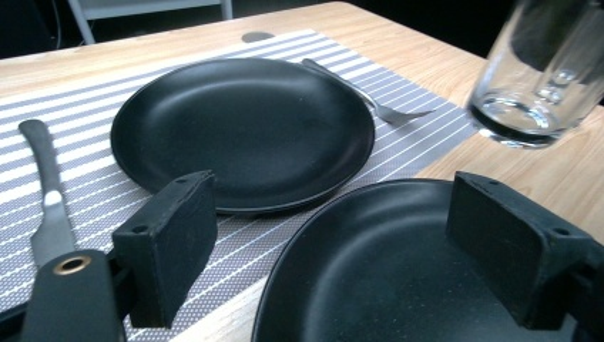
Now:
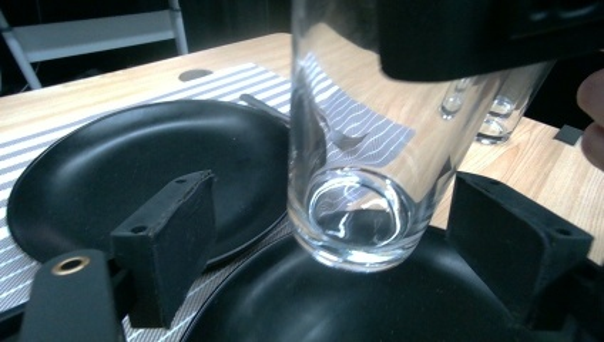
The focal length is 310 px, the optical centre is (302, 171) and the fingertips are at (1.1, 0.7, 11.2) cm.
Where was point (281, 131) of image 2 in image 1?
[347, 96]
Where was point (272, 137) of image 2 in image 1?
[338, 101]
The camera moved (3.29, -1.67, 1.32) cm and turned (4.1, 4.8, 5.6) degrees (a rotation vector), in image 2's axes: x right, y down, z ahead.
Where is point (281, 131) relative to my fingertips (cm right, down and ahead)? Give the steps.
Same point in image 1: (347, 96)
Lens distortion: small
Corrected for the turn = (347, 96) rotated by (-4.1, -4.8, -5.6) degrees = (314, 117)
Parallax in x = 314 - 281 = 33 px
Pixels from centre = 314 - 302 = 12 px
Depth = (focal length * move right - pixels from centre * move ahead) / parallax = (310 * 3.29 - 12 * 1.32) / 33 = (1019.9 - 15.84) / 33 = 1004.06 / 33 = 30.4 cm
Right of the camera = (x - centre x) * depth / focal length = (281 - 302) * 30.4 / 310 = -2.1 cm
Down from the camera = (y - centre y) * depth / focal length = (131 - 171) * 30.4 / 310 = -3.9 cm
From the fingertips = (right, down, depth) - fingertips = (-2.1, -3.9, 30.4) - (1.1, 0.7, 11.2) = (-3.2, -4.6, 19.2) cm
Would closing now pinch that exact spot? no
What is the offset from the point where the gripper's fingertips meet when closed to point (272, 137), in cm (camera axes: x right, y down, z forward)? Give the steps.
Same point in image 1: (338, 101)
Lens distortion: small
Corrected for the turn = (338, 101) rotated by (-4.1, -4.8, -5.6) degrees = (306, 122)
Parallax in x = 306 - 272 = 34 px
Pixels from centre = 306 - 302 = 4 px
Depth = (focal length * move right - pixels from centre * move ahead) / parallax = (310 * 3.29 - 4 * 1.32) / 34 = (1019.9 - 5.28) / 34 = 1014.62 / 34 = 29.8 cm
Right of the camera = (x - centre x) * depth / focal length = (272 - 302) * 29.8 / 310 = -2.9 cm
Down from the camera = (y - centre y) * depth / focal length = (137 - 171) * 29.8 / 310 = -3.3 cm
From the fingertips = (right, down, depth) - fingertips = (-2.9, -3.3, 29.8) - (1.1, 0.7, 11.2) = (-4.0, -4.0, 18.6) cm
Would closing now pinch that exact spot? no
